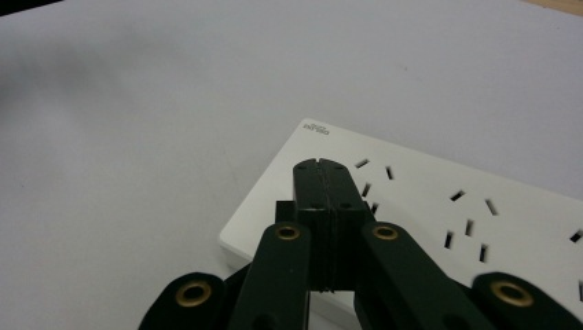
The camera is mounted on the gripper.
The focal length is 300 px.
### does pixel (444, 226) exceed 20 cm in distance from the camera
nope

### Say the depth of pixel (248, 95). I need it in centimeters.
about 22.7 cm

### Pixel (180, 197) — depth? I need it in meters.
about 0.170 m

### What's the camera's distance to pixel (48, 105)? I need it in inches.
about 9.3 in

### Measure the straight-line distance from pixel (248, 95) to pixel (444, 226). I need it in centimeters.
about 16.2 cm

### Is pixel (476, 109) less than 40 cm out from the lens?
yep

